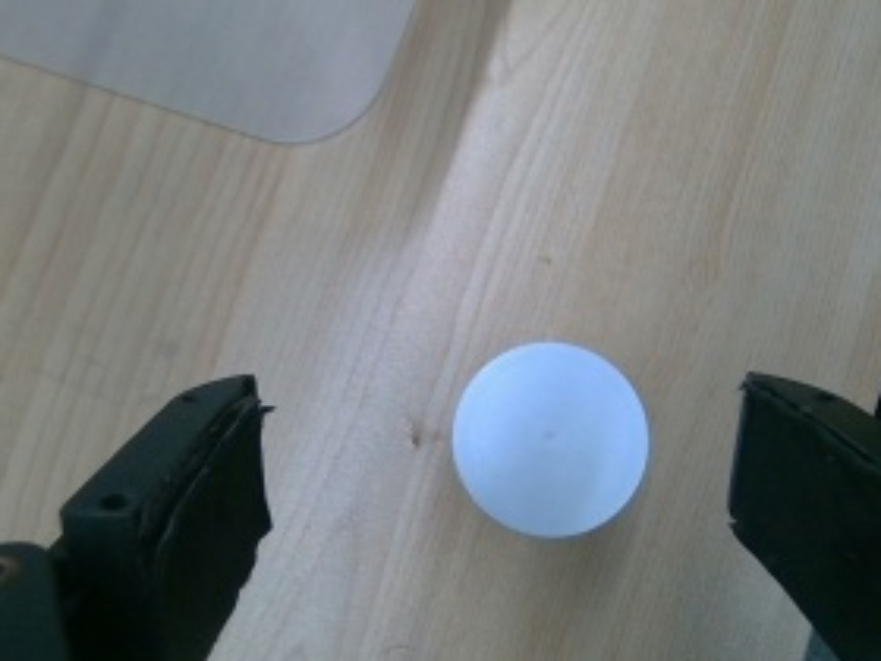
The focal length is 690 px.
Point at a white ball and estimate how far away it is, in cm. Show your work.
Pixel: (552, 432)
Endpoints: (506, 353), (594, 527)
Span in pixels = √((594 − 506)² + (527 − 353)²) = 195 px
Actual span ≈ 4.0 cm
Depth = focal length × actual span / span in pixels = 690 × 4.0 / 195 = 14.2 cm
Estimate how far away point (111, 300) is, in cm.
21.1
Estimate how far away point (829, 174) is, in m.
0.194
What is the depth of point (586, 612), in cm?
18.6
